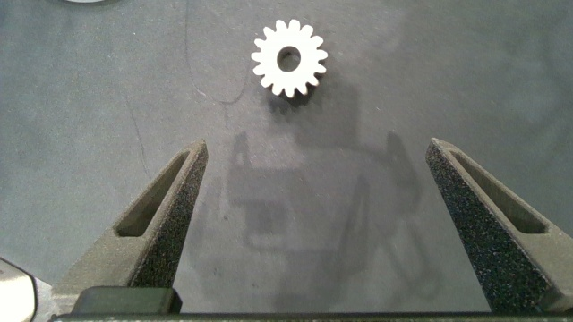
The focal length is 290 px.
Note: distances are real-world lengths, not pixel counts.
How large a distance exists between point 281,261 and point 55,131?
0.198 m

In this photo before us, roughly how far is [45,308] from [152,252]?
0.271 metres

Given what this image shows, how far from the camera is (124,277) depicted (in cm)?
6.6

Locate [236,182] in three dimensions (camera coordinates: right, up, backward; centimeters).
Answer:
(-3.9, -1.6, -21.3)

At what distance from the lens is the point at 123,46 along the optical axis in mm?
201

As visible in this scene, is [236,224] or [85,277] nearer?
[85,277]

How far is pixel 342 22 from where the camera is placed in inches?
7.29

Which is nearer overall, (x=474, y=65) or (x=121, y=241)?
(x=121, y=241)

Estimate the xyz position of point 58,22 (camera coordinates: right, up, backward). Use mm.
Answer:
(-162, 97, -201)

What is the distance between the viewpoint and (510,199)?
89 millimetres

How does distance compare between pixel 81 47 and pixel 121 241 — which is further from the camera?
pixel 81 47

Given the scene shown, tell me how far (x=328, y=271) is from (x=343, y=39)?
0.166 meters

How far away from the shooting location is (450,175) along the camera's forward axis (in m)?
0.107

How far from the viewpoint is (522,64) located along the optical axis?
7.09 inches

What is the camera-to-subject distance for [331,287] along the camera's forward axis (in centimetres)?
22.4

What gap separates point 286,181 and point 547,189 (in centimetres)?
17.7

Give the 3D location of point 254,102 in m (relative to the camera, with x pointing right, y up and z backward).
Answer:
(-0.025, 0.041, -0.200)

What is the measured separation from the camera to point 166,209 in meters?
0.086

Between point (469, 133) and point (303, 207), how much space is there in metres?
0.123

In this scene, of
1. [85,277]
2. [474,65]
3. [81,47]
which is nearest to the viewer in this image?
[85,277]

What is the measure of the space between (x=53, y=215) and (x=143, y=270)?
0.226m

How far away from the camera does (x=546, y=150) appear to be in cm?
18.9

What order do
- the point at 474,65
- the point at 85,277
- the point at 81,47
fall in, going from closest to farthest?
the point at 85,277 < the point at 474,65 < the point at 81,47
